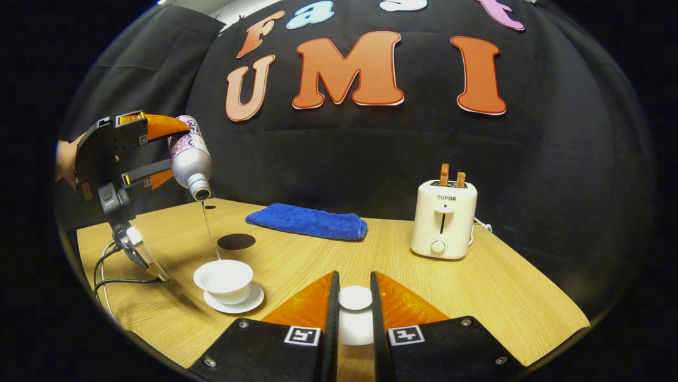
Query: What is the depth value of the spot at [379, 103]? Give it in metres. A rough figure will do.
Result: ~0.51 meters
Query: Checking: how far is the spot at [457, 209] from my camera right now? Give it in metres. A rough figure will do.
Result: ~0.33 meters
Query: What's the camera's distance to the spot at [248, 153]? Give it in metres. A rough figure will do.
Result: ~0.72 meters
